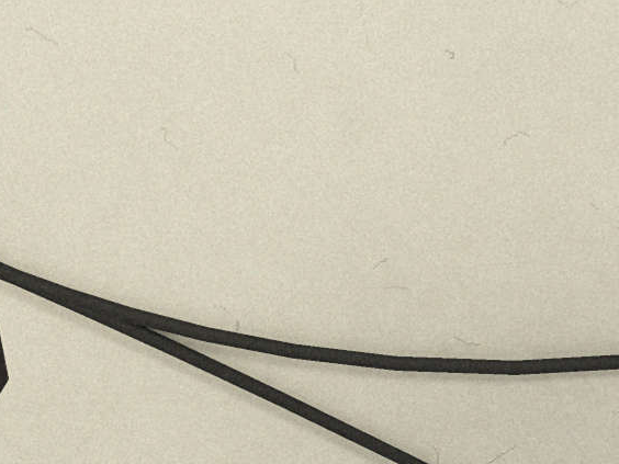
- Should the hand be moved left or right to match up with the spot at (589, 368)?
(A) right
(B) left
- A
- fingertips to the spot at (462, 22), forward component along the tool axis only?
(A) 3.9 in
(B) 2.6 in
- A
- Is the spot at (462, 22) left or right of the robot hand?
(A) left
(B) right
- B
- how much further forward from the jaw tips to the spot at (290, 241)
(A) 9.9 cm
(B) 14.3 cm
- A
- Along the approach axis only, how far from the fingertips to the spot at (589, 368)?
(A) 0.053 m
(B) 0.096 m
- B
